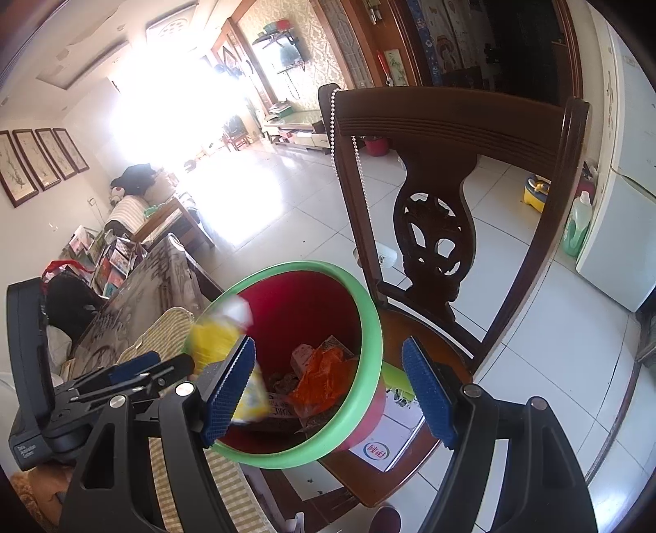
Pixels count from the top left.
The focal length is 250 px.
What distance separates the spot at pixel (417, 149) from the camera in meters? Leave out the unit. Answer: 0.31
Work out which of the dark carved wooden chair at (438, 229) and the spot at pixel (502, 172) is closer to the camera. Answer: dark carved wooden chair at (438, 229)
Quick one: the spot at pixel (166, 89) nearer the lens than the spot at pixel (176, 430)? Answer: Nope
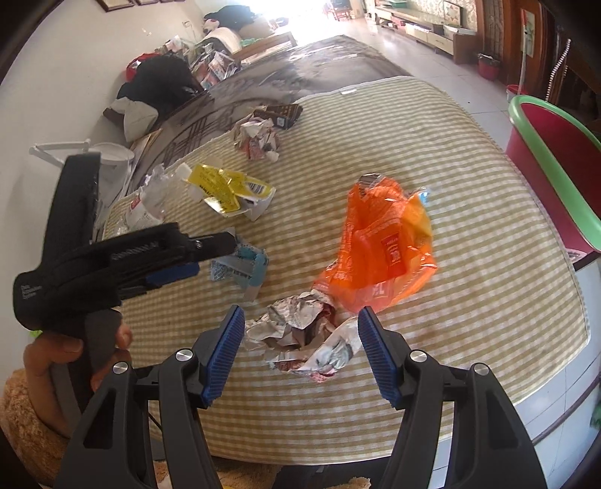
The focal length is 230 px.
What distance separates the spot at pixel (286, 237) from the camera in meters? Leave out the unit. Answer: 0.24
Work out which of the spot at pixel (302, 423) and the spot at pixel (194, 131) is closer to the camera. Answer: spot at pixel (302, 423)
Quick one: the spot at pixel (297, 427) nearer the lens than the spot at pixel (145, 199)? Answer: Yep
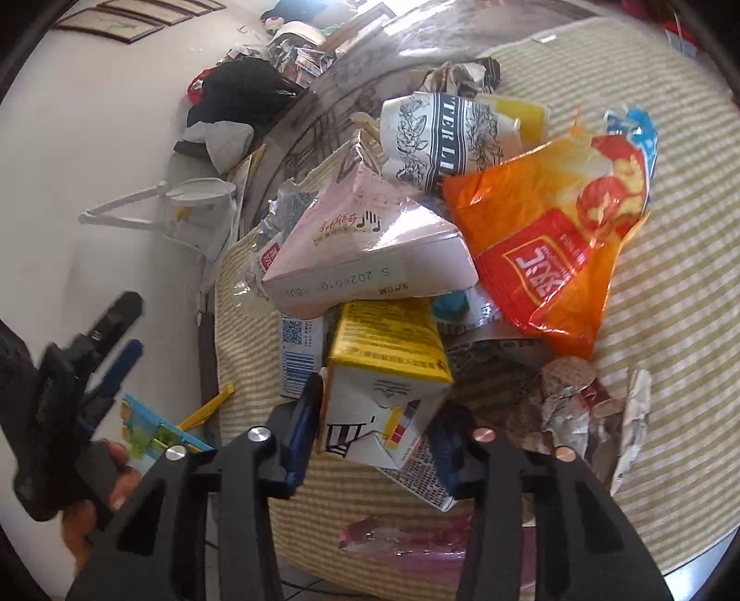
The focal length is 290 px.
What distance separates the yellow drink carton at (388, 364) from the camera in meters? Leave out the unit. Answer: 0.08
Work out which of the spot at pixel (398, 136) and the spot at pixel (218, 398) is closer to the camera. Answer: spot at pixel (398, 136)
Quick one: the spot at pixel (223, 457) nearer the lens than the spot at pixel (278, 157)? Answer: Yep
